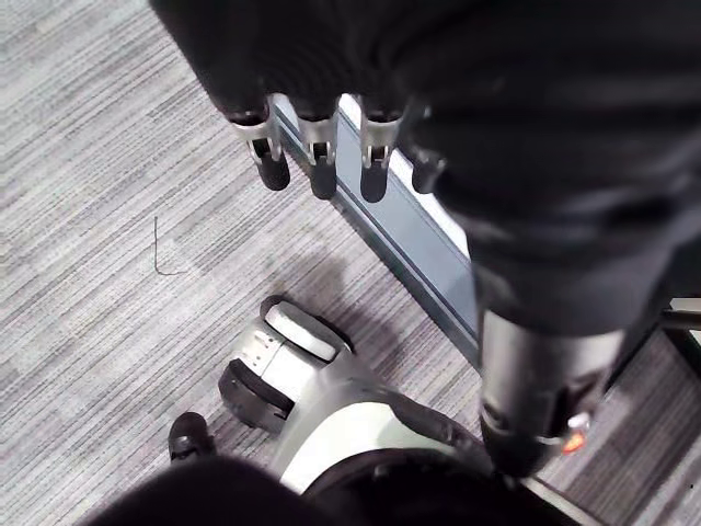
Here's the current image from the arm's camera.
is the point at (325, 492) more distant from the lens than the point at (170, 140)
(a) No
(b) Yes
-> (a) No
What is the direct line distance between the point at (377, 353) and the point at (170, 140)?
(a) 50.7 cm
(b) 13.4 cm
(c) 6.9 cm
(d) 26.1 cm
-> (a) 50.7 cm
which one closer to camera, the point at (411, 509) or the point at (377, 353)?
(a) the point at (411, 509)
(b) the point at (377, 353)
-> (a) the point at (411, 509)
How much extra depth does the point at (675, 396) have over the point at (428, 221)?
(a) 32.8 cm
(b) 17.4 cm
-> (b) 17.4 cm
Say how far the point at (428, 221) is from the point at (411, 509).
(a) 104.8 cm
(b) 42.2 cm
(c) 66.5 cm
(d) 26.8 cm
-> (b) 42.2 cm
Estimate the camera's range to the point at (449, 345).
(a) 60.3 cm
(b) 23.2 cm
(c) 14.4 cm
(d) 37.4 cm
-> (a) 60.3 cm
The point at (325, 492) is how far from the point at (449, 345)?
(a) 53.1 cm
(b) 78.8 cm
-> (a) 53.1 cm
